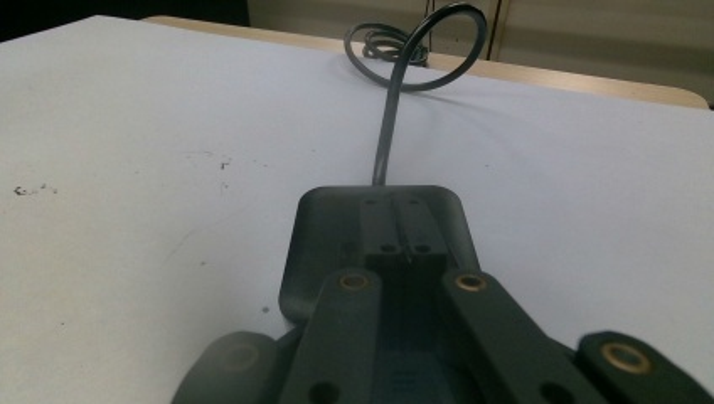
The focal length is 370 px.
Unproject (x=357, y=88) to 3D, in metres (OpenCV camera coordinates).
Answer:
(0.001, -0.105, 0.339)

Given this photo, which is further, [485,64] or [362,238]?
[485,64]

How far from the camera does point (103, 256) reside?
0.192 metres

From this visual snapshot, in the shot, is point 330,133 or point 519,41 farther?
point 519,41

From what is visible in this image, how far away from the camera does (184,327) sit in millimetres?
160

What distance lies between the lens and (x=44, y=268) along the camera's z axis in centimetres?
18.7

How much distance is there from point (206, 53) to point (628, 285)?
0.445 meters

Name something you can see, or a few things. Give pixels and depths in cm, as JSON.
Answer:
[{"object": "adapter", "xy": [320, 243], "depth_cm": 10.5}]

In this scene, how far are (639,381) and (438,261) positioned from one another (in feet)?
0.124

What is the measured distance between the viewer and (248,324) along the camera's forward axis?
0.160m

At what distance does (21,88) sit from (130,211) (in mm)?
266

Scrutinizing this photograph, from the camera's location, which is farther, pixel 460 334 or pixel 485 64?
pixel 485 64

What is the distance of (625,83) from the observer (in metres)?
0.390

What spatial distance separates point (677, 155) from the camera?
0.247m

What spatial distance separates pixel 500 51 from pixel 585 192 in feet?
4.205

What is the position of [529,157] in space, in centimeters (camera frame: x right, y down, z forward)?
(11.8, -3.0, 24.9)

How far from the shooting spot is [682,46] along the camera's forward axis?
1075mm

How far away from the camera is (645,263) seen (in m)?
0.180
